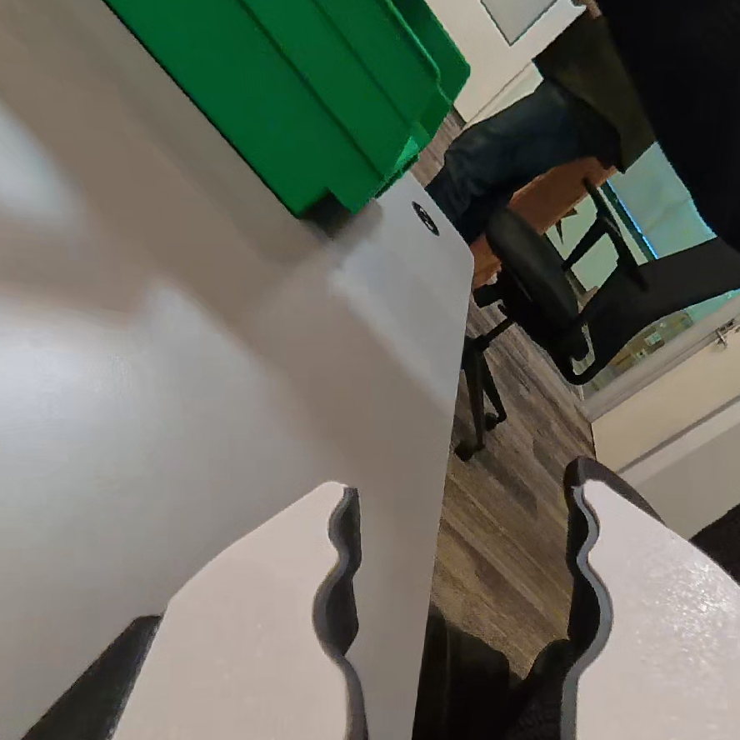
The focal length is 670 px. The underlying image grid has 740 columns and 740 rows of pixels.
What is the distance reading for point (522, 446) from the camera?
2.862 meters

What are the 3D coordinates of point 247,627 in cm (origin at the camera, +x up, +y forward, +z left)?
(-3.5, 8.8, 1.6)

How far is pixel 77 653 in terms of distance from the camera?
143 mm

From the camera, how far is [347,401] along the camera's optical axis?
0.307 m

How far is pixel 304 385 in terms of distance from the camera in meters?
0.289

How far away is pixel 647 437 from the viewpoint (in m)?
3.445

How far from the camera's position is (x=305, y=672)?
7.8cm

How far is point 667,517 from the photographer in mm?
3016

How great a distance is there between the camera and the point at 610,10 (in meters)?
0.473

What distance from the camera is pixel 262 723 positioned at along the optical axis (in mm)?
71
